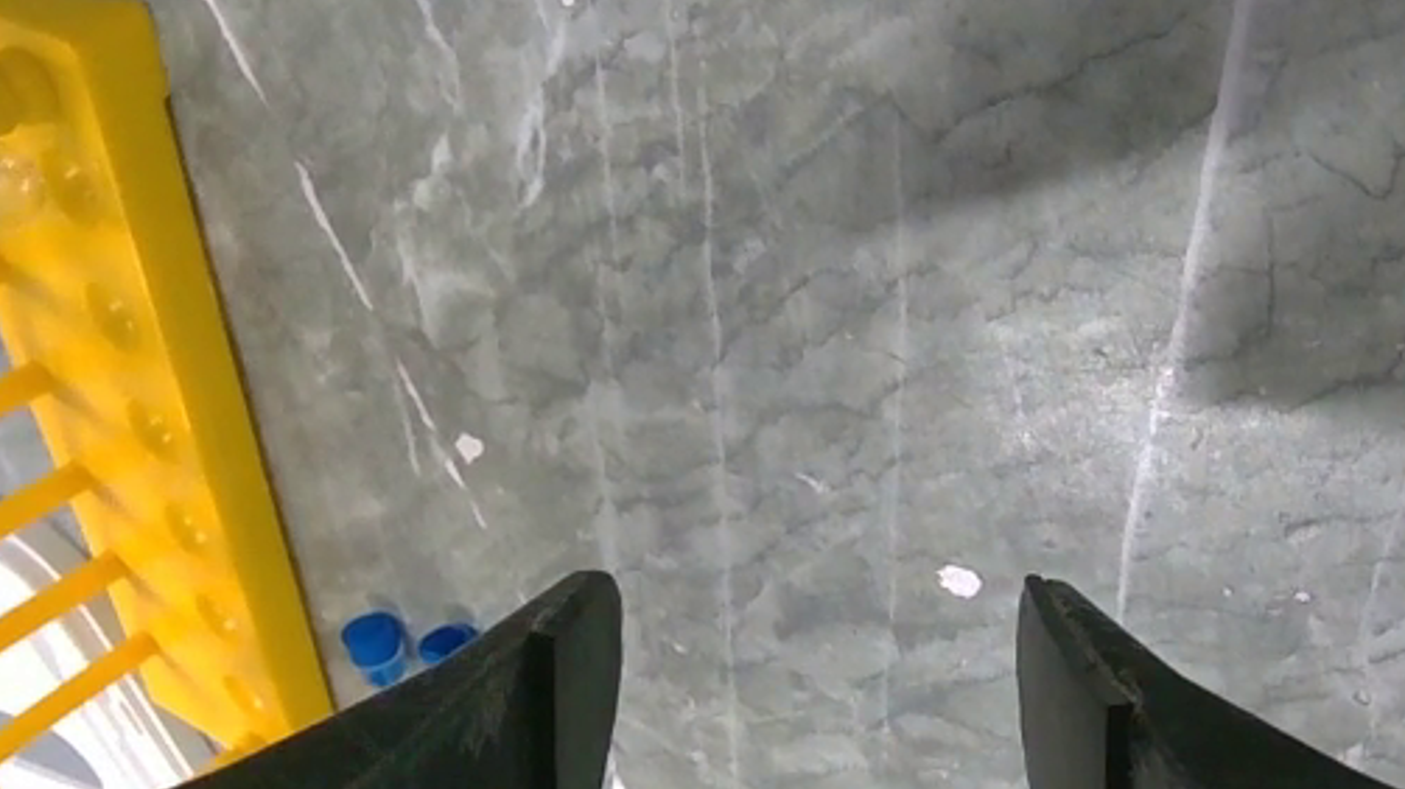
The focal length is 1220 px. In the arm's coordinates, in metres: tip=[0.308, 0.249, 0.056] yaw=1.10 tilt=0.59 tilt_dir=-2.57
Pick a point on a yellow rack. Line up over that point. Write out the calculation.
Yellow rack: at (15, 118)
Going straight down, the gripper lands at: (986, 429)
Error right in the picture ≈ -0.190 m
Error up in the picture ≈ 0.025 m
Picture right, in the arm's axes = (cos(yaw), sin(yaw)) = (cos(1.10), sin(1.10)) = (0.454, 0.891)
Picture up, in the arm's axes = (-sin(yaw), cos(yaw)) = (-0.891, 0.454)
Move = error right × picture right + error up × picture up = -0.190 × (0.454, 0.891) + 0.025 × (-0.891, 0.454) = (-0.109, -0.158) m
Target = tip + move = (0.308, 0.249) + (-0.109, -0.158) = (0.199, 0.091) m
Distance to move = √((-0.109)² + (-0.158)²) = 0.192 m
Lined up already (within 0.02 m)? 0.192 ≥ 0.02, so no
